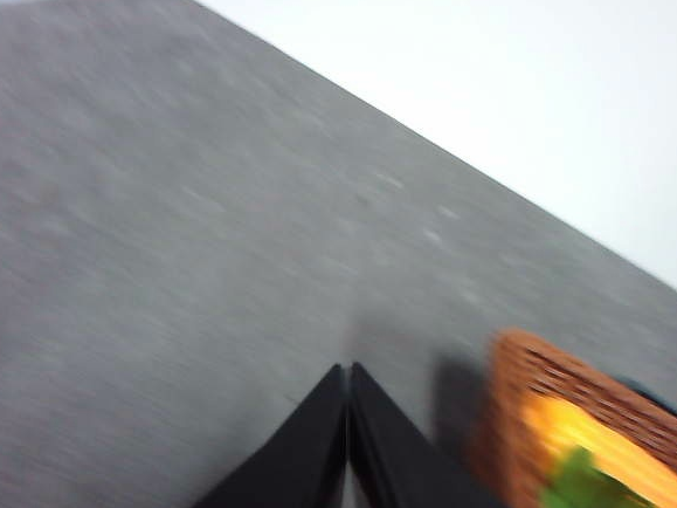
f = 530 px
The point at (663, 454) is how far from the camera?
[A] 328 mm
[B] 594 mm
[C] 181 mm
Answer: A
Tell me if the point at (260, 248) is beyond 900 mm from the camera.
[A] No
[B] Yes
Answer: A
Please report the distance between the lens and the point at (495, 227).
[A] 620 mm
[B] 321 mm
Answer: A
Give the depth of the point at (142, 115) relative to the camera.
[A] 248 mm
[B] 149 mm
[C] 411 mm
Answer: C
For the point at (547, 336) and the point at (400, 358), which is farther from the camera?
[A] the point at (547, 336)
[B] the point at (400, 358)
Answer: A
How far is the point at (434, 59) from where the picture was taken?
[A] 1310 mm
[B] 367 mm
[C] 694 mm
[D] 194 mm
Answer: C
